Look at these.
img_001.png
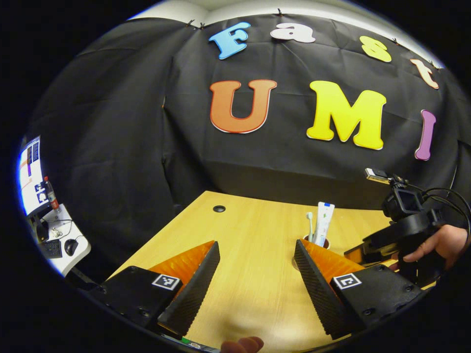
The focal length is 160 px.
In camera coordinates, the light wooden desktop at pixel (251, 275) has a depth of 31.2 cm.
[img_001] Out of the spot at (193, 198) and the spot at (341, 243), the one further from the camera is the spot at (193, 198).
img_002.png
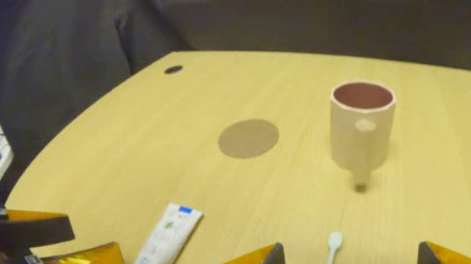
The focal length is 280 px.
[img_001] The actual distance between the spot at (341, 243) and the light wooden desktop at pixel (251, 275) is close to 31.2 cm.
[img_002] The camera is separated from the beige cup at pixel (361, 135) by 23.6 cm.
